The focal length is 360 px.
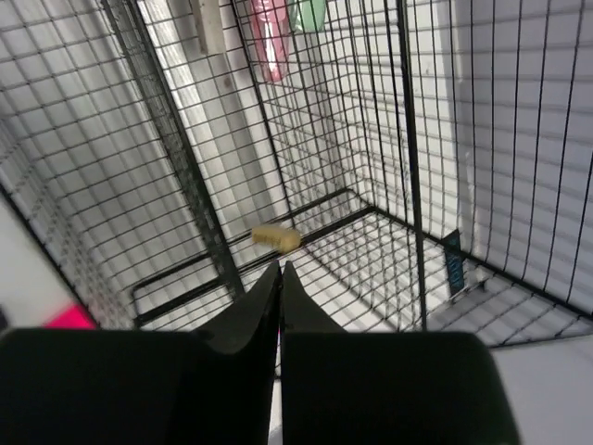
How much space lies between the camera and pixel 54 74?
9.08 inches

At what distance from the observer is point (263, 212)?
0.331 m

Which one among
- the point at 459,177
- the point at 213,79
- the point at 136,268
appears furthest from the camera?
the point at 459,177

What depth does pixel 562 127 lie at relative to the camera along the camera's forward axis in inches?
12.89

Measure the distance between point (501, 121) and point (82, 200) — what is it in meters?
0.403

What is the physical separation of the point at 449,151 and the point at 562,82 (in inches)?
4.80

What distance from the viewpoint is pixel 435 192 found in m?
0.423

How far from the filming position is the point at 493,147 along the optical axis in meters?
0.404

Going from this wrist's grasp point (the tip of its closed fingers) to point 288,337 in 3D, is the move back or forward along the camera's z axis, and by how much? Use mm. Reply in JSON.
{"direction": "back", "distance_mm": 116}

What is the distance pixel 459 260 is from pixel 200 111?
0.392 metres

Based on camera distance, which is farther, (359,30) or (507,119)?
(507,119)

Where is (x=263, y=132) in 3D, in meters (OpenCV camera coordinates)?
(-0.028, -0.080, 0.303)

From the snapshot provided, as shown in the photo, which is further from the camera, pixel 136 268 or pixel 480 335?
pixel 480 335

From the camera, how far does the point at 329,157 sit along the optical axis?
33.9 centimetres

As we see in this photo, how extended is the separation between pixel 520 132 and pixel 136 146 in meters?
0.364

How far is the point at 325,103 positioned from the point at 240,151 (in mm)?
87

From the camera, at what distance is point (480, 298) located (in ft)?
1.826

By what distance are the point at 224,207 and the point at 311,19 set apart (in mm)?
158

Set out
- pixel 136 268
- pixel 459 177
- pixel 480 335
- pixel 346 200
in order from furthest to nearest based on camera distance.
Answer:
pixel 480 335 > pixel 459 177 > pixel 346 200 > pixel 136 268

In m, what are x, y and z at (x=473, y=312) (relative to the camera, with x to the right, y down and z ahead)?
(0.267, 0.128, 0.544)

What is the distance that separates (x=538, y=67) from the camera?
32.1cm

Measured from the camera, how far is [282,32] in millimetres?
242

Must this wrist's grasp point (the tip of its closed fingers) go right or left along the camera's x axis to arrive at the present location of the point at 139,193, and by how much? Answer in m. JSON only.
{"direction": "left", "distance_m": 0.115}

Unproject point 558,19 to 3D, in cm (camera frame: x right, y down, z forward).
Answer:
(21.0, -16.7, 28.9)

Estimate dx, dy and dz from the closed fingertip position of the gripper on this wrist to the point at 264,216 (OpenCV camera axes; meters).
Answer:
(-0.023, -0.027, 0.183)

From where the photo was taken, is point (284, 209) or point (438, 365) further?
point (284, 209)

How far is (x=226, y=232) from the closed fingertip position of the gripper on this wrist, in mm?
182
